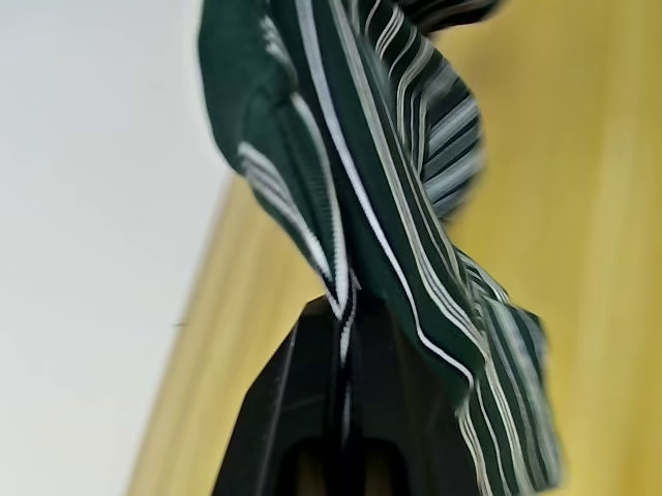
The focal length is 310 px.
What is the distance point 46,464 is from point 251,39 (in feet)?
2.282

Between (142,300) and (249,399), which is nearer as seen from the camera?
(249,399)

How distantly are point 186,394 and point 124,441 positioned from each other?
15.7 centimetres

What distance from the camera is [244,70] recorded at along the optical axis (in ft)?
0.259

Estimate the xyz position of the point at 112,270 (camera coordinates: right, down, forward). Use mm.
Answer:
(-384, 3, 540)

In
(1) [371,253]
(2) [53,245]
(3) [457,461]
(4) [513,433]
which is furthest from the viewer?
(2) [53,245]

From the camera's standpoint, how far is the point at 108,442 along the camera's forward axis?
53.8cm

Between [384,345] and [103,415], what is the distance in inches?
26.11

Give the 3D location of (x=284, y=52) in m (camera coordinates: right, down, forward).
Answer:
(-0.012, -0.053, 0.076)

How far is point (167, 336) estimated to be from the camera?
599mm

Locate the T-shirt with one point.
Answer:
(352, 176)

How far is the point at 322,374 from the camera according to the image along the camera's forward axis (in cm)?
6.2

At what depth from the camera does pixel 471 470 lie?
0.050 metres

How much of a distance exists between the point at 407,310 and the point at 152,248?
0.603m

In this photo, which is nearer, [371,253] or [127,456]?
[371,253]

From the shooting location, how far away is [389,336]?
71mm

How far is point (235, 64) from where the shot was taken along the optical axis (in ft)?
0.263

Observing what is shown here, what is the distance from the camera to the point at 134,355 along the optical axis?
0.566 meters
